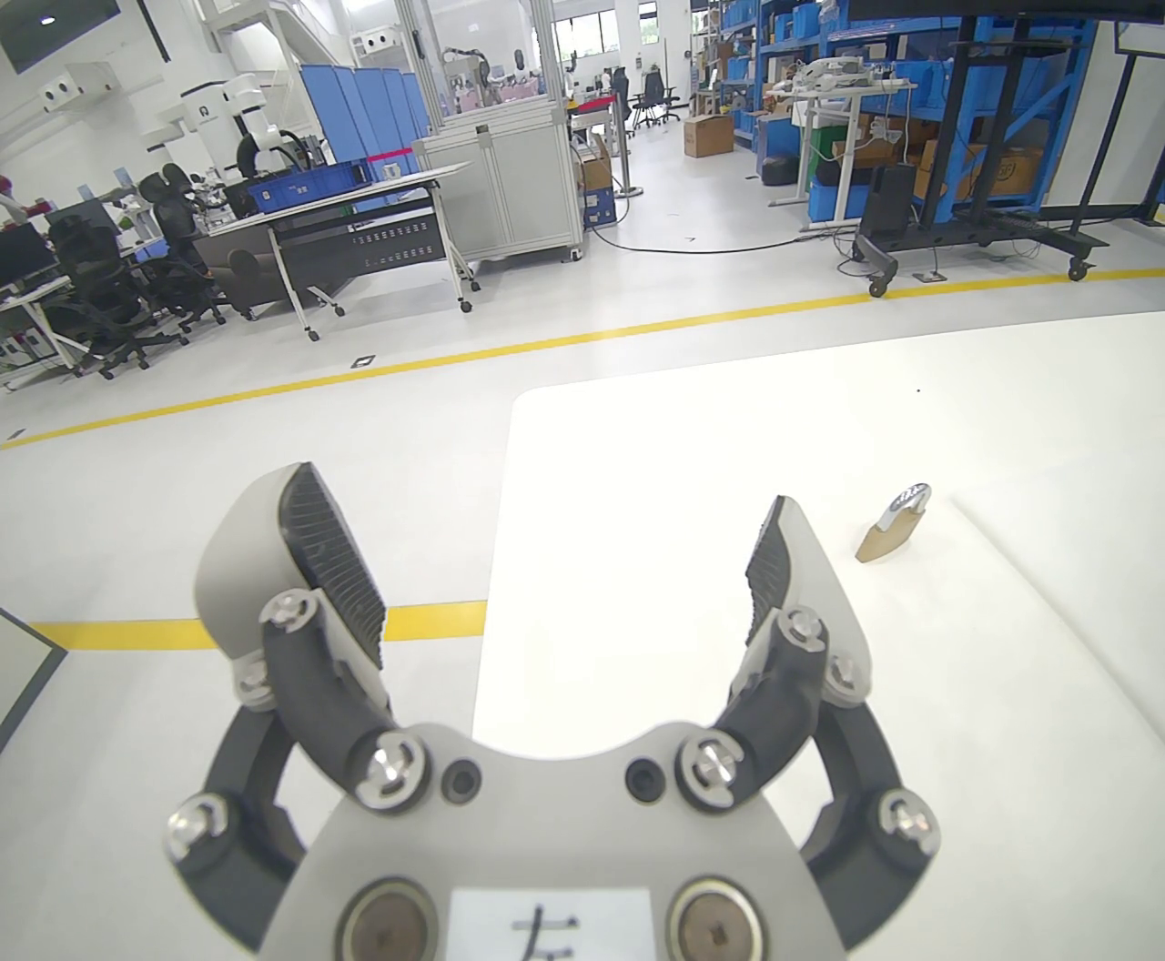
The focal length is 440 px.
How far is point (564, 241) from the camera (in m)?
2.981
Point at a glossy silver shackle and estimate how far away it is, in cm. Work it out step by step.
Location: (915, 497)
Endpoints: (883, 531), (928, 485)
Size in pixels = √((928 - 883)² + (531 - 485)²) = 64 px
Actual size ≈ 4.1 cm
Distance from the camera = focal length × actual size / size in pixels = 440 × 4.1 / 64 = 28.2 cm
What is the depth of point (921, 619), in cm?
26.7
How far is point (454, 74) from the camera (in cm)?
253.9
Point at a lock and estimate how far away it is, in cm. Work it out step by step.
Location: (884, 542)
Endpoints: (865, 561), (929, 485)
Size in pixels = √((929 - 865)² + (561 - 485)²) = 99 px
Actual size ≈ 6.5 cm
Distance from the camera = focal length × actual size / size in pixels = 440 × 6.5 / 99 = 28.9 cm
